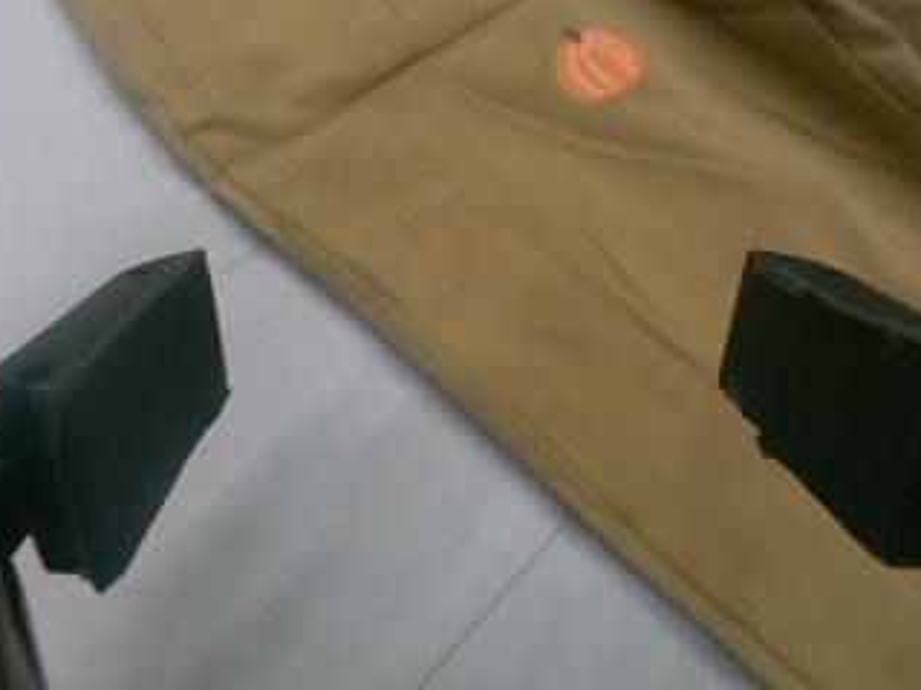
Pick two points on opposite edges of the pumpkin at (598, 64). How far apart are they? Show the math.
Actual size ~ 2.4 cm
Edge pixels: (555, 64), (642, 64)
Size in pixels = 642 - 555 = 87 px
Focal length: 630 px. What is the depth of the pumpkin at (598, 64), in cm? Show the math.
Distance from the camera = focal length * actual size / size in pixels = 630 * 2.4 / 87 = 17.4 cm
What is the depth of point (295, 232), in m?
0.14
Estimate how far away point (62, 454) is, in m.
0.06
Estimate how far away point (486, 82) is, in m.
0.17
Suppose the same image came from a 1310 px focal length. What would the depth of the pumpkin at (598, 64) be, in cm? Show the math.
Distance from the camera = focal length * actual size / size in pixels = 1310 * 2.4 / 87 = 36.1 cm
